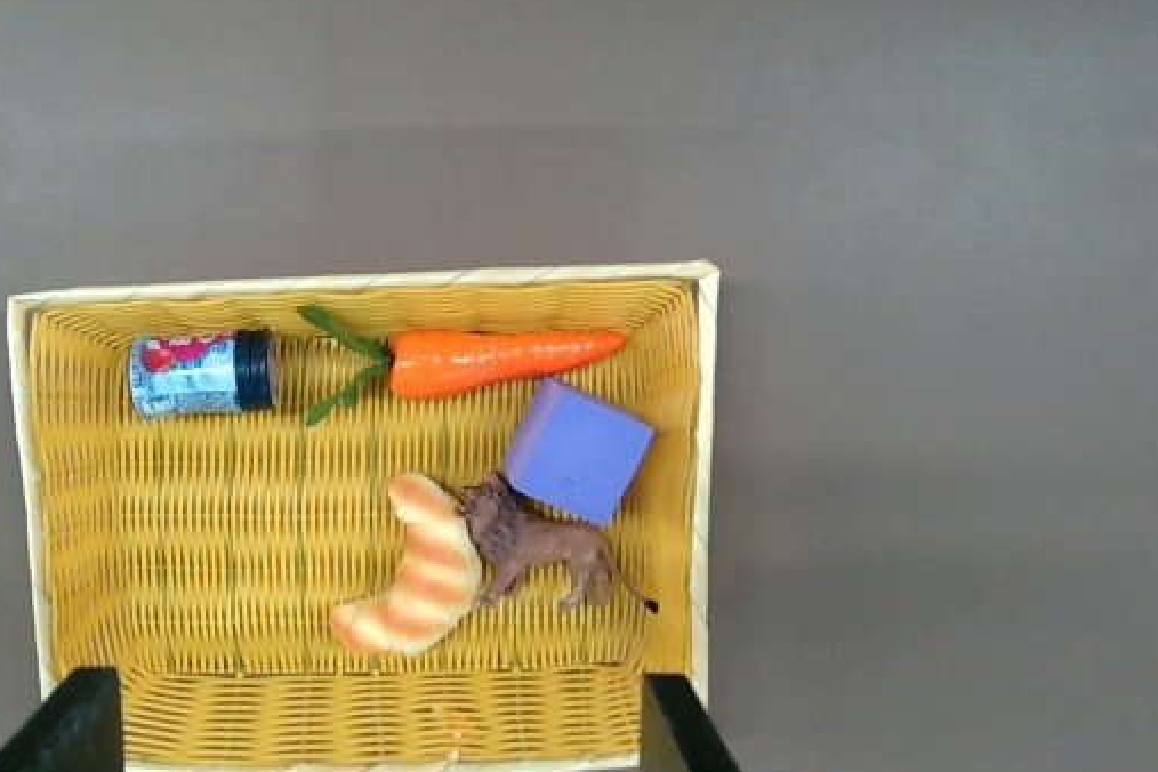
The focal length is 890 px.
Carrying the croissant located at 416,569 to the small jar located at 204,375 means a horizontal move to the left in the frame.
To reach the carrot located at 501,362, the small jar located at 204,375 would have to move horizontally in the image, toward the right.
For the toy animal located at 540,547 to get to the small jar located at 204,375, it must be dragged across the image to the left.
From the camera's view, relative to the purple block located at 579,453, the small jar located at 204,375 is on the left.
